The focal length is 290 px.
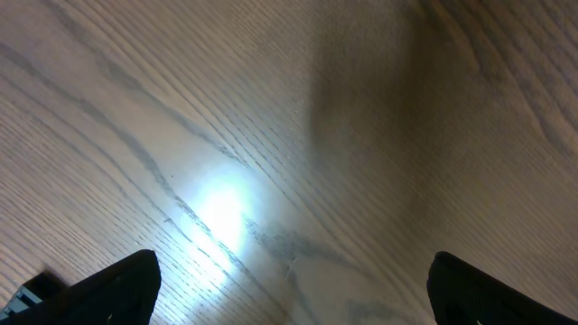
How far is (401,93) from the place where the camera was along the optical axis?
23.8 cm

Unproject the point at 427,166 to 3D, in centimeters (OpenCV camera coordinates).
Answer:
(11.4, 0.3, 24.6)

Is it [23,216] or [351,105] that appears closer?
[351,105]

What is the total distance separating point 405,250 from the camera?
0.26m

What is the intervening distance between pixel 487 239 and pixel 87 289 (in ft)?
0.95

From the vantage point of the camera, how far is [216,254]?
262mm

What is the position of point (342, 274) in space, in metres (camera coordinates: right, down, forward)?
(0.046, 0.100, 0.261)

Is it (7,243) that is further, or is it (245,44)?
(7,243)

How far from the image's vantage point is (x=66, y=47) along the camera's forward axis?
0.24 m

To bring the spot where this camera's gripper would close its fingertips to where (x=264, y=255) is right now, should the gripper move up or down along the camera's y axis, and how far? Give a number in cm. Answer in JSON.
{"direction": "down", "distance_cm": 4.8}

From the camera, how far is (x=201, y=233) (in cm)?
25.9

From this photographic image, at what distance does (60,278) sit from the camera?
10.65 inches

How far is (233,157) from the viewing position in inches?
9.78

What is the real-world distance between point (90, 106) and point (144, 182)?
3.09 inches

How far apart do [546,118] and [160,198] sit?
0.33 metres

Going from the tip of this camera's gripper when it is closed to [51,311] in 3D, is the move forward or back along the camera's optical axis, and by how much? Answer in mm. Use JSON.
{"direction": "back", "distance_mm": 37}

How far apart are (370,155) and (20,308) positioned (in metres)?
0.33

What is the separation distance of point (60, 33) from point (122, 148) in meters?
0.10

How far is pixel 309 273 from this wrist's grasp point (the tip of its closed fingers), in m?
0.18

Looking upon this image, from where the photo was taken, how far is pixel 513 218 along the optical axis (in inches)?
9.85

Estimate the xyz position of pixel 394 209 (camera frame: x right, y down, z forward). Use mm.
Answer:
(88, 40, 252)

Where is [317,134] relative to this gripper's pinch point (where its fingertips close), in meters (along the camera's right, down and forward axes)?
(0.023, -0.057, 0.149)

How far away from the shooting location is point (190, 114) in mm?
244

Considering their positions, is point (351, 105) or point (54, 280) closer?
point (351, 105)

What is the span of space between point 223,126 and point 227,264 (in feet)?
0.40
